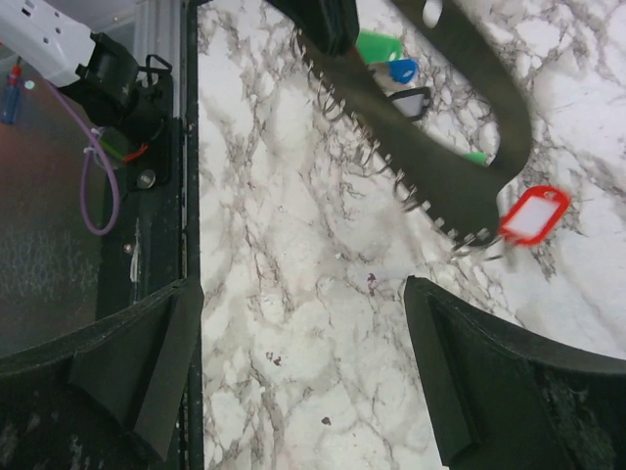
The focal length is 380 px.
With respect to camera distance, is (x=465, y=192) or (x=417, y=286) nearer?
(x=417, y=286)

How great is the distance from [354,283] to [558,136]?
0.269 metres

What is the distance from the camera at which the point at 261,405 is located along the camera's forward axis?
1.332 ft

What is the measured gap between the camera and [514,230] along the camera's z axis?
0.197 metres

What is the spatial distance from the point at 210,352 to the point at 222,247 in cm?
12.7

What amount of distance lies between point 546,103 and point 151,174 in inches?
19.97

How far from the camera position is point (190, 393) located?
17.25 inches

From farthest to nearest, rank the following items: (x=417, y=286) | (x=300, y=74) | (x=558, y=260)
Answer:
(x=300, y=74), (x=558, y=260), (x=417, y=286)

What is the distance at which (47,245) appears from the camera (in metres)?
0.568

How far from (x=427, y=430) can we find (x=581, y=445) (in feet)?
1.121

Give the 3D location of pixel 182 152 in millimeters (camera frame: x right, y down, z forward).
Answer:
(-194, -124, 555)

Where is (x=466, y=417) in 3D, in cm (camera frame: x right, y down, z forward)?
(3.6, 4.3, 9.2)

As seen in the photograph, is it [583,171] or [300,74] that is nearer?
[583,171]

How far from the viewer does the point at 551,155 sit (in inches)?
15.77

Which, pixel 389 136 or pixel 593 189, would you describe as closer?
pixel 389 136

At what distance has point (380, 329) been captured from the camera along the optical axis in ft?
1.297

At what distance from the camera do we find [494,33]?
0.465 m

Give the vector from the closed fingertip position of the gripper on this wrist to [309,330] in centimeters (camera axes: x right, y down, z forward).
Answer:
(-0.1, 8.1, 26.7)

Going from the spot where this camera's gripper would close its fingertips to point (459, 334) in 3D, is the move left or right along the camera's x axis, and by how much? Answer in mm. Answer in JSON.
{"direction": "right", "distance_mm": 42}

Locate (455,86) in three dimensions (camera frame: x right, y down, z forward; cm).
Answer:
(16.7, -18.1, 45.8)

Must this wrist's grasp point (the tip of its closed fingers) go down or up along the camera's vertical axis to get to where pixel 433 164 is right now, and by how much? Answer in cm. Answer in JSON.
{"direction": "up", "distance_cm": 5.1}

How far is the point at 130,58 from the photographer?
0.475 metres

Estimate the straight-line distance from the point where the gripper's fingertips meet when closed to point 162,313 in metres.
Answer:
0.053

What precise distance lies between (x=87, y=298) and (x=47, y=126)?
1.127ft

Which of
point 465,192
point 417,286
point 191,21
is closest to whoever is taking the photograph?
point 417,286

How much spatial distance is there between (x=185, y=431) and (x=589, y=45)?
2.054 ft

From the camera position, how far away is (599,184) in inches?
14.91
